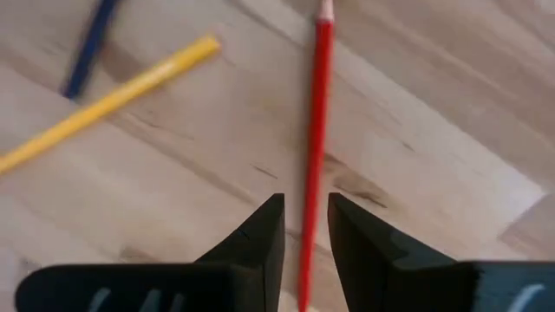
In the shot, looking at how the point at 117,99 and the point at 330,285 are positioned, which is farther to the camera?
the point at 330,285

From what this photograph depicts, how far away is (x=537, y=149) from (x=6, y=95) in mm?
264

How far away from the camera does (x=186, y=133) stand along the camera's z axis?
0.469ft

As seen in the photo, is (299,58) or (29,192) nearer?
(299,58)

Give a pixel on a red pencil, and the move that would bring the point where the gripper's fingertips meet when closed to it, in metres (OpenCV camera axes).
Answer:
(316, 122), offset (0.006, -0.035, 0.025)

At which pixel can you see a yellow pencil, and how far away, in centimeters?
(114,96), 14.0 centimeters

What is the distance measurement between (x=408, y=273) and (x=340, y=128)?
0.09 m

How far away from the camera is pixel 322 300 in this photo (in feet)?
0.56

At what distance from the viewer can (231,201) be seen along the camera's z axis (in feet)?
0.51

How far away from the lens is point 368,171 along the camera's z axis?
5.51 inches

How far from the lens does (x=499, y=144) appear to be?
0.13 metres

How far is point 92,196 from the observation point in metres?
0.16

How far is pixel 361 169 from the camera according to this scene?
0.14 metres

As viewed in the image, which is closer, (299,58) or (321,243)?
(299,58)

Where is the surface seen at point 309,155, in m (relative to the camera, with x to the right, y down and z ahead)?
(0.013, 0.000, 0.140)

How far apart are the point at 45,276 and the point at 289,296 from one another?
16.0 cm

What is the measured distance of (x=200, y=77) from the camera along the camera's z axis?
132 mm

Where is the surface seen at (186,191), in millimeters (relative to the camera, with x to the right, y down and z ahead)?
(-53, 19, 154)

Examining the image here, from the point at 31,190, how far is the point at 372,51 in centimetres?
20.4
